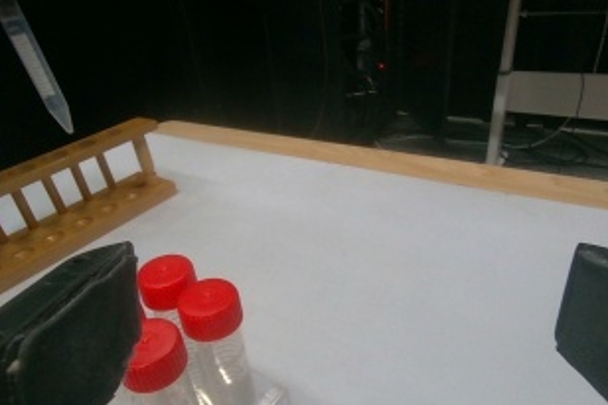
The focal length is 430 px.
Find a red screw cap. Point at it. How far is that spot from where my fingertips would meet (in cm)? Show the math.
Where the fingertips would meet: at (337, 260), depth ≈ 11.2 cm
Red screw cap: at (166, 273), depth ≈ 15.6 cm
Forward = object depth − fingertip depth = 15.6 − 11.2 = 4.4 cm
Right of the fingertips ≈ -5.9 cm
Down from the fingertips ≈ 0.8 cm
Straight-line distance = √(forward² + right² + down²) = √(4.4² + (-5.9)² + 0.8²) = 7.4 cm
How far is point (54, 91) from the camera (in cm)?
35.3
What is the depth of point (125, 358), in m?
0.084
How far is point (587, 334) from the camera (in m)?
0.080
